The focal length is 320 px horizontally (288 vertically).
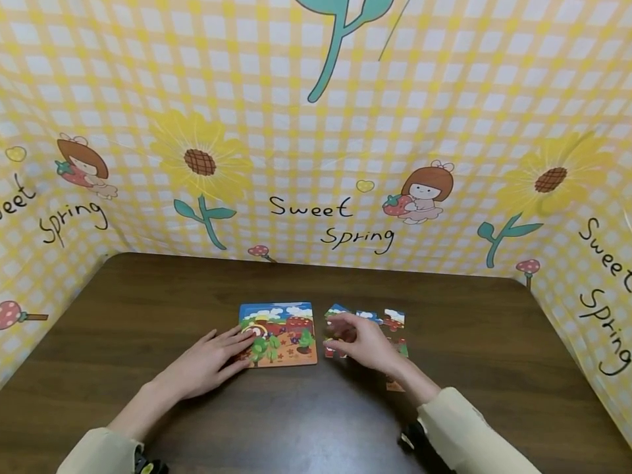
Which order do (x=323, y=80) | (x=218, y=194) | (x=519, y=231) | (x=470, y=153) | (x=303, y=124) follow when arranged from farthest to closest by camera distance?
(x=519, y=231)
(x=218, y=194)
(x=470, y=153)
(x=303, y=124)
(x=323, y=80)

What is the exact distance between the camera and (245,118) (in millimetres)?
476

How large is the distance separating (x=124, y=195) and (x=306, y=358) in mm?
489

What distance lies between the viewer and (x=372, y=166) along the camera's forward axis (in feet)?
1.81

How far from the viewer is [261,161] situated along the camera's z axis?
0.53 m

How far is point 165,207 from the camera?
65.0 centimetres

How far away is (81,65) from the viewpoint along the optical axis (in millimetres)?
472

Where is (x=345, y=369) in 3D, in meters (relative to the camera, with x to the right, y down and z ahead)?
(0.054, 0.266, 0.579)

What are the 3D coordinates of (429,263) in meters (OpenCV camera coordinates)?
(0.269, 0.070, 0.759)

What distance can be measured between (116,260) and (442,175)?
2.509ft

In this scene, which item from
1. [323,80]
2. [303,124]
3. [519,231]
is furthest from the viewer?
[519,231]

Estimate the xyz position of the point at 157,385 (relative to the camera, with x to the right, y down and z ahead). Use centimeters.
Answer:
(-21.9, 22.7, 44.1)

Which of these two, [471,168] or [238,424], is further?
[471,168]

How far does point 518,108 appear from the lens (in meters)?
0.48

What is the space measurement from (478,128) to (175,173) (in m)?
0.53

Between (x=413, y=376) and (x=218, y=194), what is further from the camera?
(x=218, y=194)

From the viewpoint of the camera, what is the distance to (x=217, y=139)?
51.2 centimetres

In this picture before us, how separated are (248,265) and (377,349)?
406 millimetres

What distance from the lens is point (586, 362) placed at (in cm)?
59.8

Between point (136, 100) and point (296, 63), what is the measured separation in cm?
26.7

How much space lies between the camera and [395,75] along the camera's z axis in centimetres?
44.2

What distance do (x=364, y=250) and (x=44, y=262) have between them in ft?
2.09
